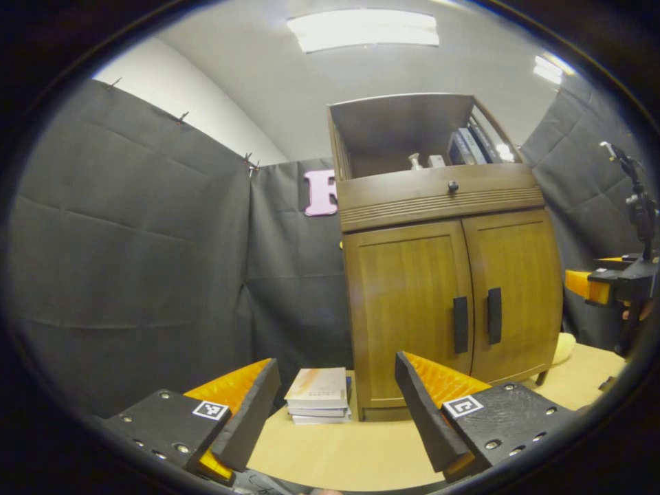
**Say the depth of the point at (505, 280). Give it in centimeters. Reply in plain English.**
33.1 cm.

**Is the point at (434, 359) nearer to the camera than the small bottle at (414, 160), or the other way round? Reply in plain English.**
The point at (434, 359) is nearer.

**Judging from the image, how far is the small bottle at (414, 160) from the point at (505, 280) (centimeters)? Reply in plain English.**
About 49.9 cm apart.

